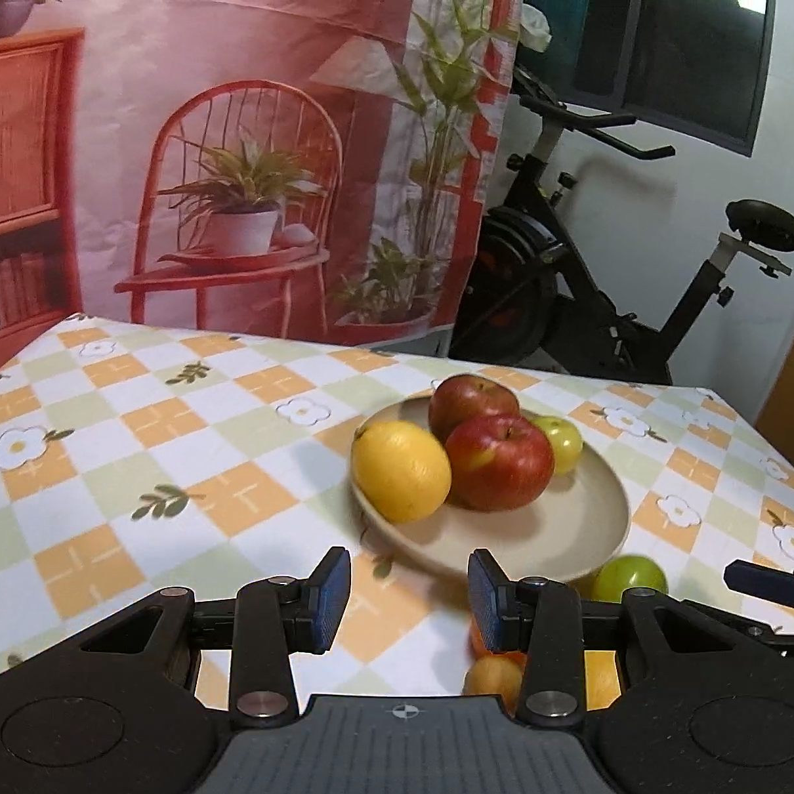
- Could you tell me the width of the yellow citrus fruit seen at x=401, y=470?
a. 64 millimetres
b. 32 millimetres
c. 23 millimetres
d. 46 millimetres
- a
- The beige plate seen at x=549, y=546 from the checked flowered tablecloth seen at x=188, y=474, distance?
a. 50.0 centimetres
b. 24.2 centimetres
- b
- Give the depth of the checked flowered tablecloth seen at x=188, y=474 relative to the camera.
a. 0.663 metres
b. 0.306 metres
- b
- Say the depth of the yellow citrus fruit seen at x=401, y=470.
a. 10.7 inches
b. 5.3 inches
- a
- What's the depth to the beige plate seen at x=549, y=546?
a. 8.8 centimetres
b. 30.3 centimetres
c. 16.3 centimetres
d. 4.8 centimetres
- b
